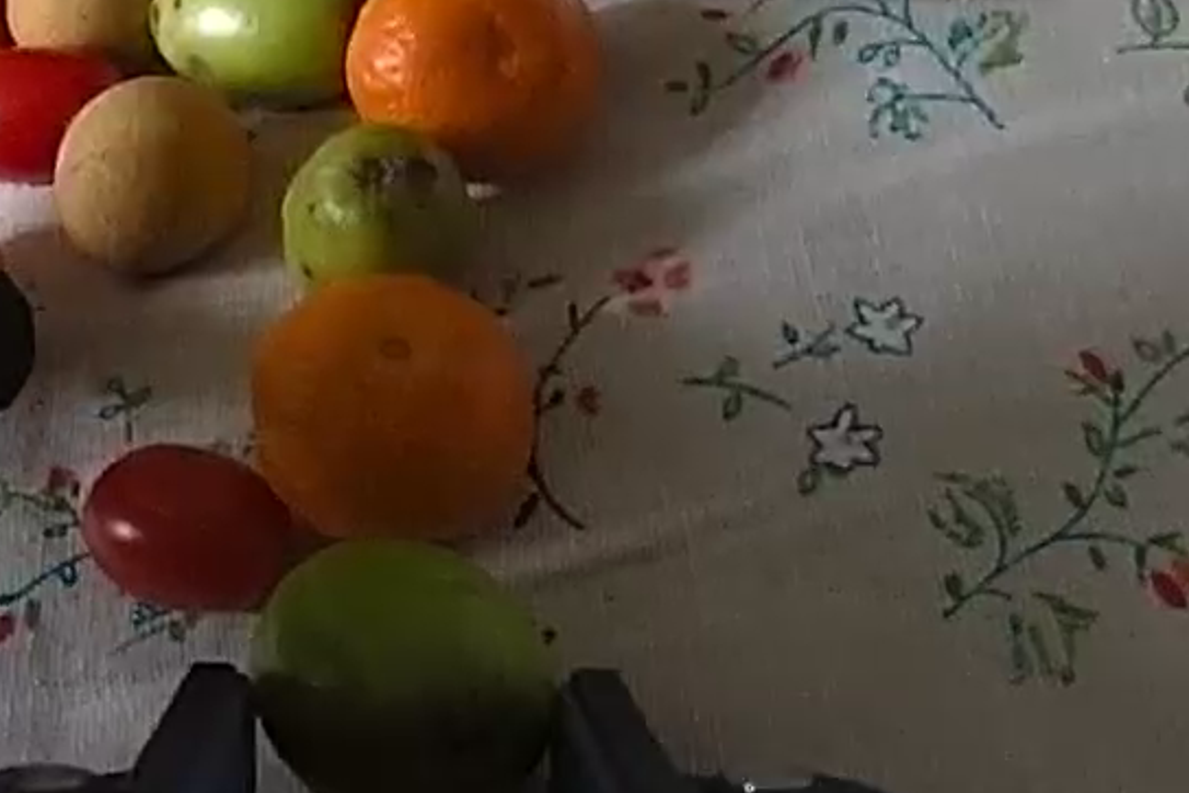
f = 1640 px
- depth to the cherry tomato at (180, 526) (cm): 18.6
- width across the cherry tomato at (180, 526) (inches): 1.0
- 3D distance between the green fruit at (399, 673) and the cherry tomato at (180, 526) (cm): 5.8
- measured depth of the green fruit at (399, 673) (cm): 13.4
